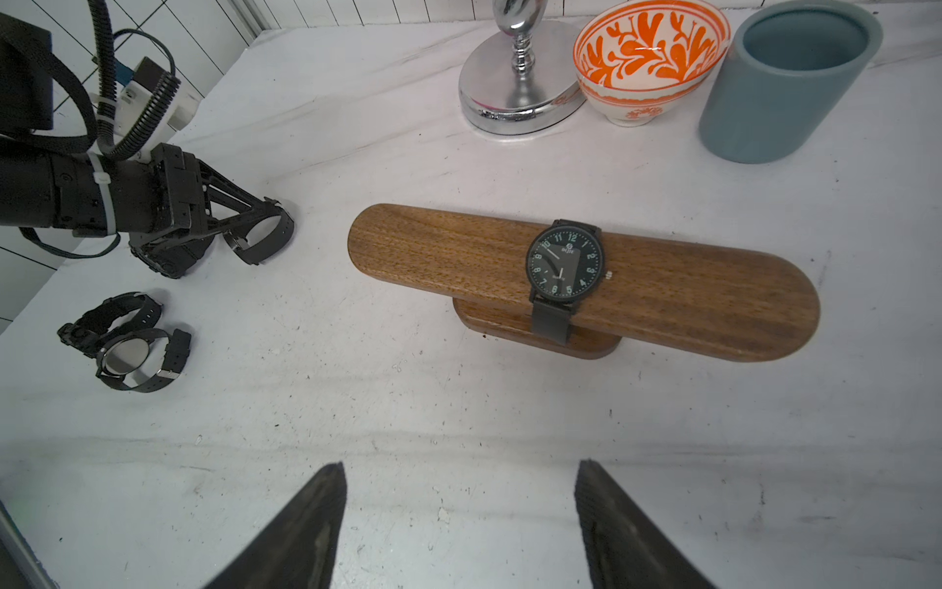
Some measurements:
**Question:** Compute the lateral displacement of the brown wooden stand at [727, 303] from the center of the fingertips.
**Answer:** Right: 139 mm

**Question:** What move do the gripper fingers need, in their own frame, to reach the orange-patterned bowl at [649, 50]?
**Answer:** Right: 189 mm, up: 145 mm, forward: 335 mm

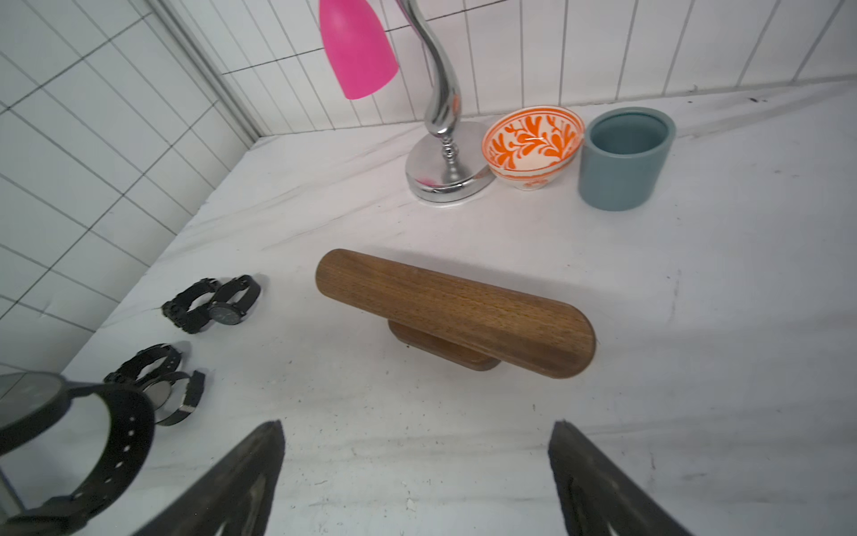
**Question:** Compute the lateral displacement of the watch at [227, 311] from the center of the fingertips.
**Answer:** Left: 262 mm

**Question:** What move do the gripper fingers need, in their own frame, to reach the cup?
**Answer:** Right: 225 mm, up: 62 mm, forward: 284 mm

